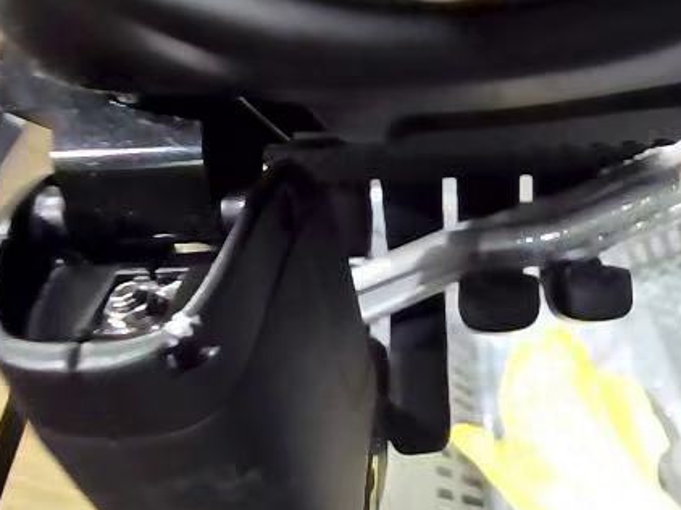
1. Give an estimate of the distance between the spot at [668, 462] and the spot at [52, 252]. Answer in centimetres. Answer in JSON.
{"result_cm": 30.6}
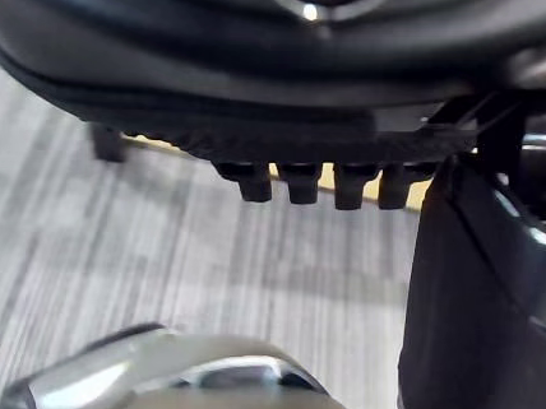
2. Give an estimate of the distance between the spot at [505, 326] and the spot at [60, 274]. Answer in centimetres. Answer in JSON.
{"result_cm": 71.8}
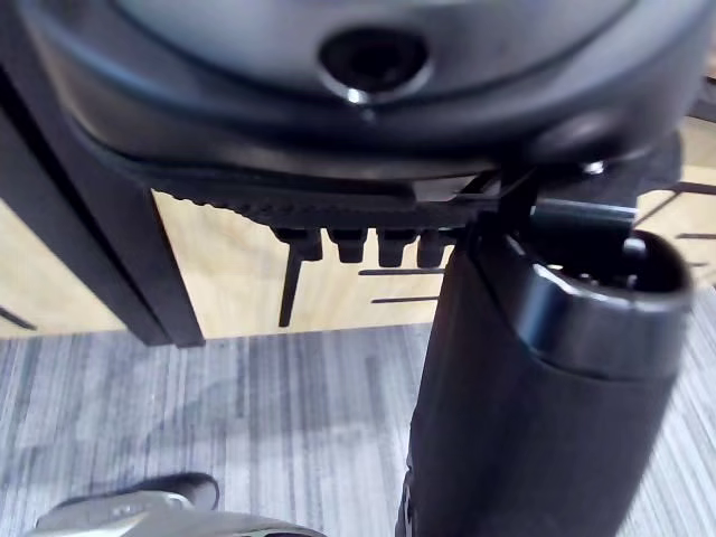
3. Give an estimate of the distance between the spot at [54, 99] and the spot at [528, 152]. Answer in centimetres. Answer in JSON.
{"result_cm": 22.5}
